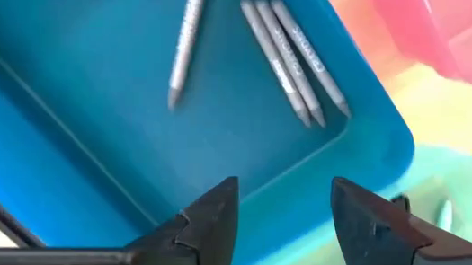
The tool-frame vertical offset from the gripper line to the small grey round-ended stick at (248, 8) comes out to seventy-one millimetres up.
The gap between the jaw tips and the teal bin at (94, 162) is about one hundred sixty-five millimetres.
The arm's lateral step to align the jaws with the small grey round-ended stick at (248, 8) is twenty millimetres to the left.
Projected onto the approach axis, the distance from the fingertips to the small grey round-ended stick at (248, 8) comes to ninety-eight millimetres.
